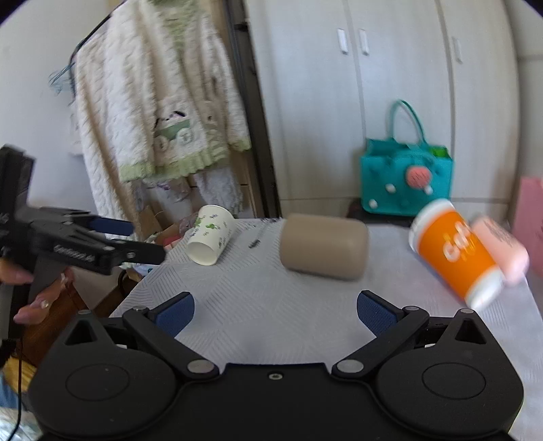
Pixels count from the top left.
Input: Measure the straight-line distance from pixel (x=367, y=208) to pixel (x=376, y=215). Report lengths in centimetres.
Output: approx. 3.7 cm
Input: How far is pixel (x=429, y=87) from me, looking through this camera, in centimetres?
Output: approx. 64.0 cm
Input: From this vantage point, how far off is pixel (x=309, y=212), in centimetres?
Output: approx. 102.7 cm
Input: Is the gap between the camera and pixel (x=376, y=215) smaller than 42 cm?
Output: no
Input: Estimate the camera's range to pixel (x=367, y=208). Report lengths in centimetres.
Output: approx. 77.8 cm
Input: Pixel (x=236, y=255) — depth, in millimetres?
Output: approx. 404 mm
